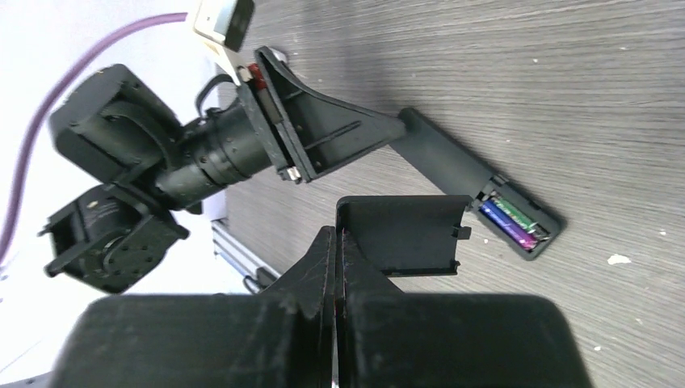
Query: The remote control at (452, 166) and the thin battery cover at (404, 234): which is further from the camera?
Result: The remote control.
Query: The point at (415, 72): how much farther than the point at (514, 199), in centimeters?
Result: About 5.1 centimetres.
Query: I'm trying to figure out if the point at (148, 139) or the point at (380, 54) is closer to the camera. Which?
Result: The point at (148, 139).
Query: What's the distance between the thin battery cover at (404, 234) and the remote control at (452, 166), in centimeters?
Result: About 14.1 centimetres.
